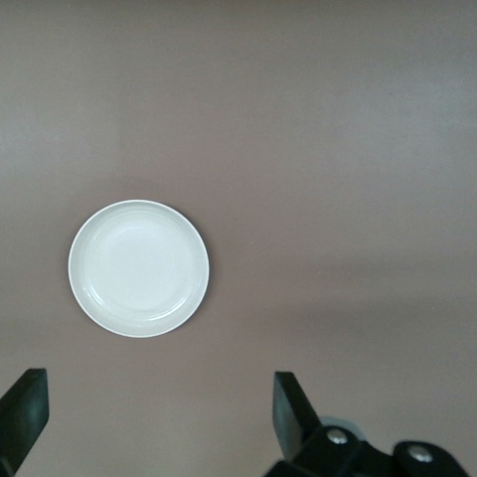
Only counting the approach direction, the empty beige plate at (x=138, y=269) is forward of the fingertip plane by 0.397 meters.
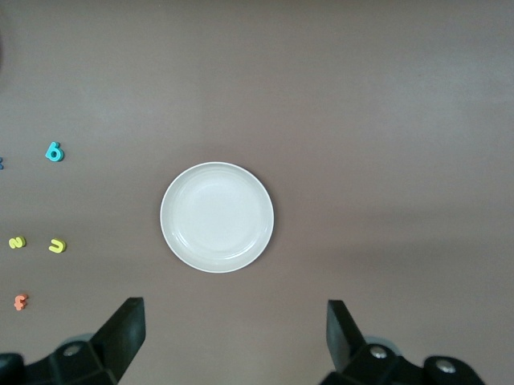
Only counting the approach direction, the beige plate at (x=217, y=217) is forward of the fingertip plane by 0.397 meters.
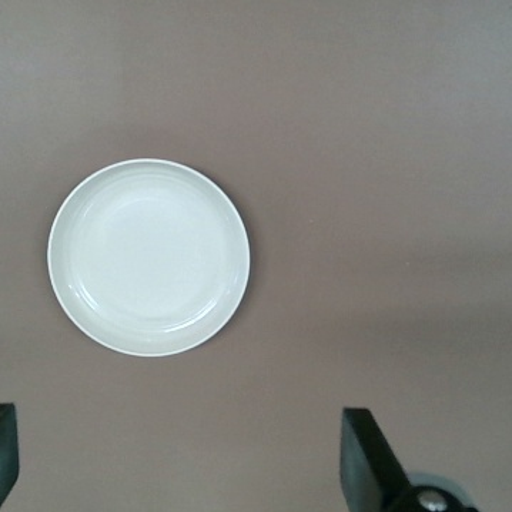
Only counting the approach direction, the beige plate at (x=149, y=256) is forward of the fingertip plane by 0.396 meters.
